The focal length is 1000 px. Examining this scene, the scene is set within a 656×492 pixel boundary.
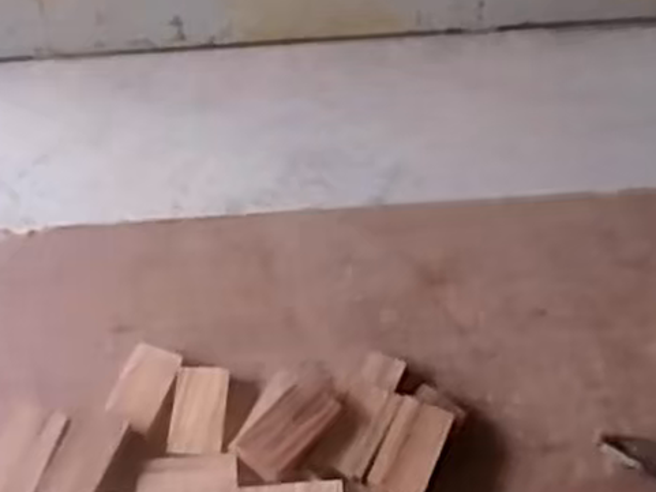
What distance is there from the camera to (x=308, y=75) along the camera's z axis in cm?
215.1

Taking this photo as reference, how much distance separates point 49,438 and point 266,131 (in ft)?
4.31

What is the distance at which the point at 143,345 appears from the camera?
0.88 metres

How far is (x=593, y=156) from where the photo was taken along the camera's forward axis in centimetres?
217.8

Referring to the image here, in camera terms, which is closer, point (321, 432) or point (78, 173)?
point (321, 432)

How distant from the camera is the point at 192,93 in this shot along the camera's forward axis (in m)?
2.07

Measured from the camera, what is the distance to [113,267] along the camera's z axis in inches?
36.56

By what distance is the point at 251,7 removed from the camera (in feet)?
7.05

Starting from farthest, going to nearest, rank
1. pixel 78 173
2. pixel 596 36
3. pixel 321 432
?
pixel 596 36 → pixel 78 173 → pixel 321 432

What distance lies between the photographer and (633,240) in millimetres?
956

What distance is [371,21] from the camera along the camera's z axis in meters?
2.19

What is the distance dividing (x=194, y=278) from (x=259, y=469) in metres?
0.21

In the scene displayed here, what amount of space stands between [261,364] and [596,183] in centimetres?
145.2

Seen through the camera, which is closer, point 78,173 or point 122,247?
point 122,247

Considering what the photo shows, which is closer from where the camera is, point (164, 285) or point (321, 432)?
point (321, 432)

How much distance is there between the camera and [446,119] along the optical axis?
2.14m

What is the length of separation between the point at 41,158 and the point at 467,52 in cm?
93.7

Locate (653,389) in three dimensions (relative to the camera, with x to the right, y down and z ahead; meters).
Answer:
(0.277, 0.122, 0.858)

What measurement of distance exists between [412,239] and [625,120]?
137.2 cm

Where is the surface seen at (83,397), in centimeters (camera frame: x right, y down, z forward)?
(-21.1, 13.1, 85.6)

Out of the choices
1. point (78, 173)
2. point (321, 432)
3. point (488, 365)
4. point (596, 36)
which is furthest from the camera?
point (596, 36)

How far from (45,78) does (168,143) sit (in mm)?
306

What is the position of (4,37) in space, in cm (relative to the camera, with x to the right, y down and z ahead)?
(-69.1, -44.6, 210.3)
